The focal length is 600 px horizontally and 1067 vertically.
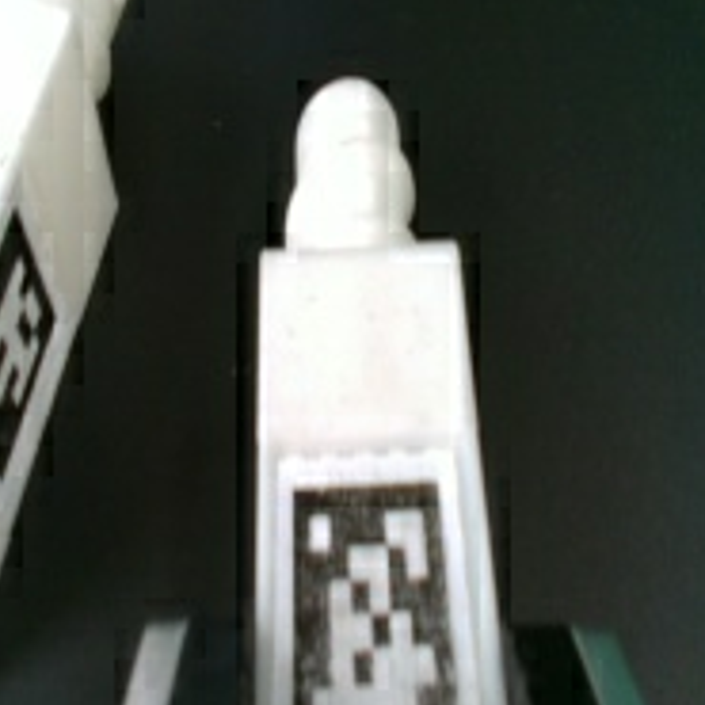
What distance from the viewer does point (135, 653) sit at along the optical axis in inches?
3.94

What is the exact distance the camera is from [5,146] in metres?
0.09

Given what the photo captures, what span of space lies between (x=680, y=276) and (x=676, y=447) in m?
0.02

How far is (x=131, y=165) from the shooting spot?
0.13m

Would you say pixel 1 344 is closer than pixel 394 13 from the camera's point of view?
Yes

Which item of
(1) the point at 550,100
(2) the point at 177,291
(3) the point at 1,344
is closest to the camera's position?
(3) the point at 1,344

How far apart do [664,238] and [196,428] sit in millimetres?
101

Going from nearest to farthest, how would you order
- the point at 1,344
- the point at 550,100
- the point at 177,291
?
the point at 1,344
the point at 177,291
the point at 550,100

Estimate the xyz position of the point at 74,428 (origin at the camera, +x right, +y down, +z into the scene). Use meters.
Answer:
(-0.052, 0.008, 0.111)

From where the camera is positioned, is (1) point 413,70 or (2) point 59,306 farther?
(1) point 413,70

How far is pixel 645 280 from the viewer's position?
129mm

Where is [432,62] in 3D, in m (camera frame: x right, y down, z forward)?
(0.019, -0.039, 0.144)

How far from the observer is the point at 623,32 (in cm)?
15.1

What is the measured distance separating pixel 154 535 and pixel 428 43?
0.09 meters

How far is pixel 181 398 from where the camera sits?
0.374 feet

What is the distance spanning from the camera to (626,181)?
0.14 m

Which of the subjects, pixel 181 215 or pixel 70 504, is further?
pixel 181 215

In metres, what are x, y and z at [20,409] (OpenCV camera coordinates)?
(-0.056, 0.005, 0.101)

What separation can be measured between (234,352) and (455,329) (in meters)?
0.05

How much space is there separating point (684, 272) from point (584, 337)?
25 millimetres

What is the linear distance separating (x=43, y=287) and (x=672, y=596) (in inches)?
4.50

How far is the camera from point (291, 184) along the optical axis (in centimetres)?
13.1

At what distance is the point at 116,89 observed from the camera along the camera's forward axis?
13.6 cm
